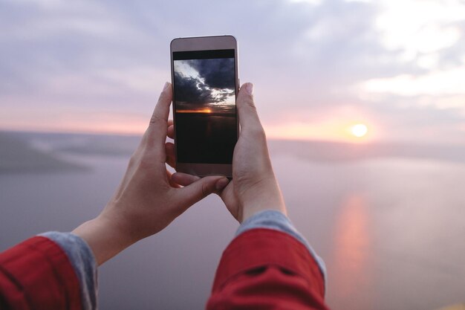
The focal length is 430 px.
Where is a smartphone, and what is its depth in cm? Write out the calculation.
Location: (204, 104)
Endpoints: (204, 37), (204, 175)
Apparent span = 175 − 37 = 138 px
Real span ≈ 14.5 cm
Depth = focal length × real span / apparent span = 430 × 14.5 / 138 = 45.2 cm
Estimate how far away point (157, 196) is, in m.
0.430
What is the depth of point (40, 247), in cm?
29.5
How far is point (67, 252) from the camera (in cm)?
30.5
